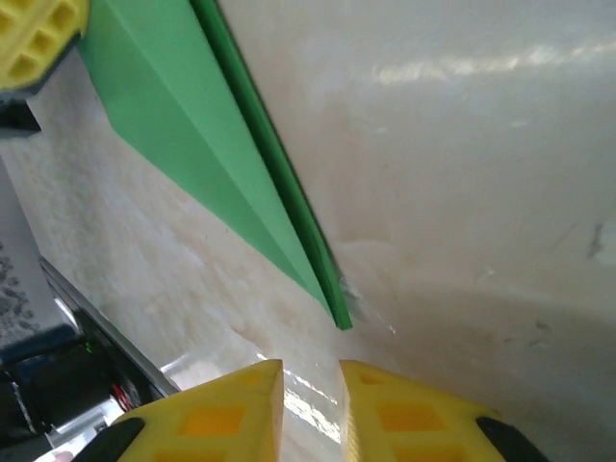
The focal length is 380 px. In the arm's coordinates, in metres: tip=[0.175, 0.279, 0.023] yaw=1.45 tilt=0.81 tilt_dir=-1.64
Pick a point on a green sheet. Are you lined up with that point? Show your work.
Green sheet: pixel (164, 87)
Going straight down, the gripper lands at: (347, 349)
Error right in the picture ≈ -0.079 m
Error up in the picture ≈ 0.061 m
Picture right, in the arm's axes = (cos(yaw), sin(yaw)) = (cos(1.45), sin(1.45)) = (0.121, 0.993)
Picture up, in the arm's axes = (-sin(yaw), cos(yaw)) = (-0.993, 0.121)
Move = error right × picture right + error up × picture up = -0.079 × (0.121, 0.993) + 0.061 × (-0.993, 0.121) = (-0.070, -0.071) m
Target = tip + move = (0.175, 0.279) + (-0.070, -0.071) = (0.105, 0.208) m
Distance to move = √((-0.070)² + (-0.071)²) = 0.100 m
Lined up (within 0.02 m)? 0.100 ≥ 0.02, so no
